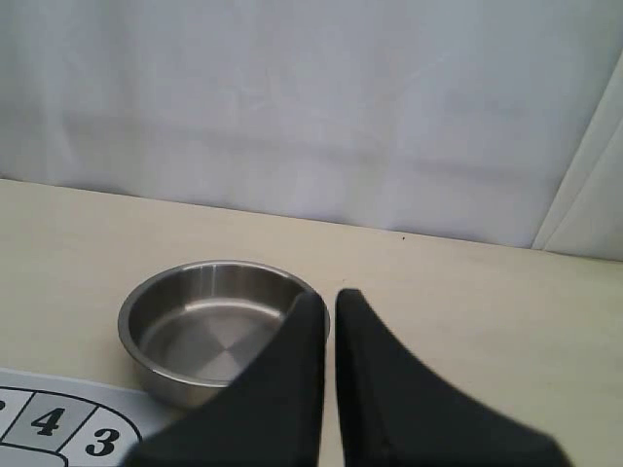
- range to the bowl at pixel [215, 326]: 46.7 cm
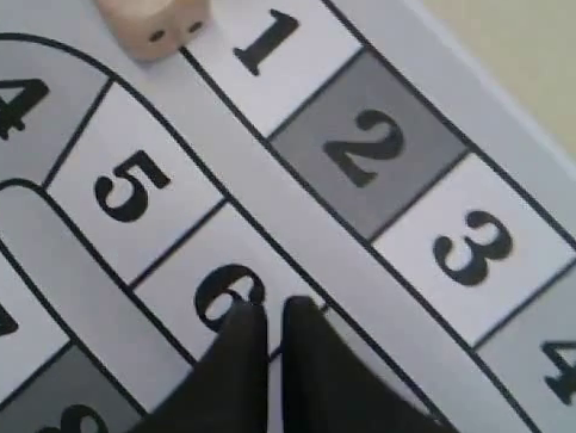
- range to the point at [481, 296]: 19.1 cm
